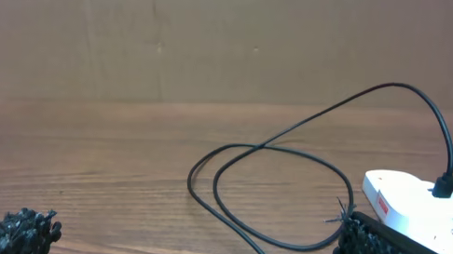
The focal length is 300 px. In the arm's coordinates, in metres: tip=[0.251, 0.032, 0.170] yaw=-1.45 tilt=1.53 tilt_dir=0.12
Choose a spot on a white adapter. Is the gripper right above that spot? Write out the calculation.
White adapter: pixel (429, 218)
Spot straight below the gripper: below the image
Gap right in the image ≈ 0.200 m
Gap up in the image ≈ 0.130 m
Image right, in the arm's axes = (cos(yaw), sin(yaw)) = (cos(-1.45), sin(-1.45)) = (0.121, -0.993)
Image up, in the arm's axes = (-sin(yaw), cos(yaw)) = (0.993, 0.121)
Move = gap right × image right + gap up × image up = 0.200 × (0.121, -0.993) + 0.130 × (0.993, 0.121) = (0.153, -0.183) m
Goal = tip + move = (0.251, 0.032) + (0.153, -0.183) = (0.404, -0.151) m
Distance to move = √(0.153² + (-0.183)²) = 0.239 m
Lined up (within 0.02 m)? 0.239 ≥ 0.02, so no
